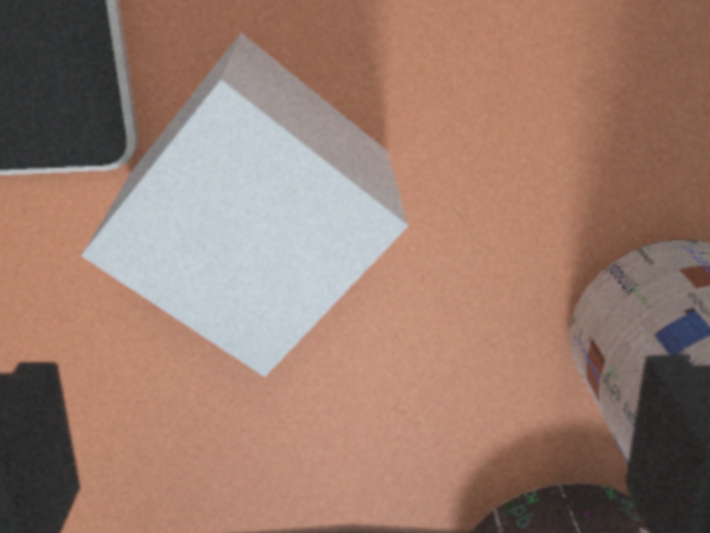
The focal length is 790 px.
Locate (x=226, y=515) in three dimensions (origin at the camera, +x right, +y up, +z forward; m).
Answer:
(-0.050, -0.096, 0.313)

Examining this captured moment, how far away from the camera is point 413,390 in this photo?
0.291m

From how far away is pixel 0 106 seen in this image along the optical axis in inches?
8.94

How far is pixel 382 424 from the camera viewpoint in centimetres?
29.7

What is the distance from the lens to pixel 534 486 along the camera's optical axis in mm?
314

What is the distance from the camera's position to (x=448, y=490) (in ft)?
1.026

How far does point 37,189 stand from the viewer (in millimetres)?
248

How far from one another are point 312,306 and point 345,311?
6.9 cm

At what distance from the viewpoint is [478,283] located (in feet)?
0.891

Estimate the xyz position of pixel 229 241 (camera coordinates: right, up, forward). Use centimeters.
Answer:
(-3.1, 0.6, 19.6)

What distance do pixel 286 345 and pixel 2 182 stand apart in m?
0.110

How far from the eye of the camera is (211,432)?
29.5cm
